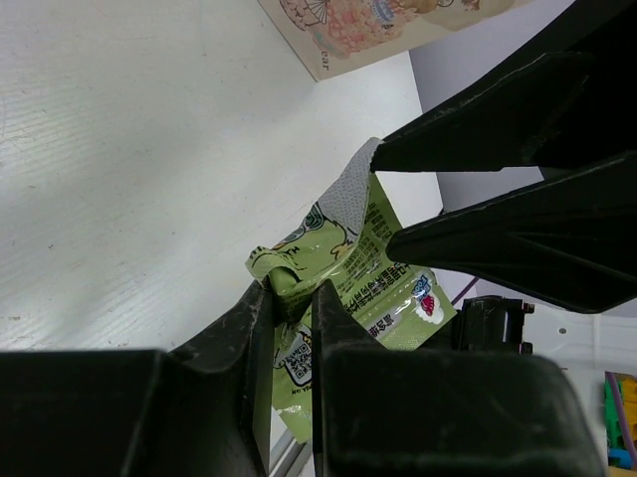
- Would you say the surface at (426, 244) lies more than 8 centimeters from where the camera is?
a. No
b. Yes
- b. Yes
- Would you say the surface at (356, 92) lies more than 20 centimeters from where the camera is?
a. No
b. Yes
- b. Yes
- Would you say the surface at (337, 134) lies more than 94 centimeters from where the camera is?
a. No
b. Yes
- a. No
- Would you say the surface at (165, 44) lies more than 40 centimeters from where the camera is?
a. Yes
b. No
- b. No
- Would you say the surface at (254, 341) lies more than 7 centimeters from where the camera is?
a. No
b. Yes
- b. Yes
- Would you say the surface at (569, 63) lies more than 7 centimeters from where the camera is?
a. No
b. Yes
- b. Yes
